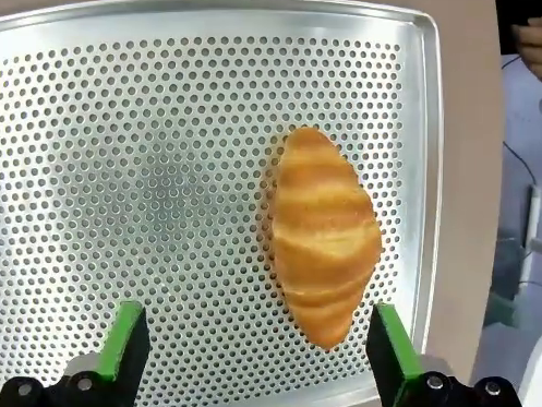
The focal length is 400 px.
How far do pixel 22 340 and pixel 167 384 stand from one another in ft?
0.358

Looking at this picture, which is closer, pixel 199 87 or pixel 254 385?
pixel 199 87

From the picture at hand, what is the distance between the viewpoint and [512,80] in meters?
1.378

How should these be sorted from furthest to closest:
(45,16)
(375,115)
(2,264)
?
(375,115) → (2,264) → (45,16)

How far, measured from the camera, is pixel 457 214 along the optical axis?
298 mm

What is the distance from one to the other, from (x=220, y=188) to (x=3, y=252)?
0.149 m

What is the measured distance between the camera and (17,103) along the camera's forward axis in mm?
199

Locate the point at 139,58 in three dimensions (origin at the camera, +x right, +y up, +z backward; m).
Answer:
(-0.078, 0.087, -0.215)

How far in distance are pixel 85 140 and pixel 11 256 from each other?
92mm

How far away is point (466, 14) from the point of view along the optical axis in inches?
10.53

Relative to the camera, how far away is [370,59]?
0.823 feet

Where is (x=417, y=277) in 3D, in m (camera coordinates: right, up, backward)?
(0.116, -0.059, -0.295)

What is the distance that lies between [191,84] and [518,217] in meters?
1.762

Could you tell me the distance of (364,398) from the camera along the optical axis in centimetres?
29.8

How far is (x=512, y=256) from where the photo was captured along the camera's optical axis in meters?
0.960

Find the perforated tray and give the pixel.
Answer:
(169, 182)

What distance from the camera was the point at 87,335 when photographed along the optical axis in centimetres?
23.8
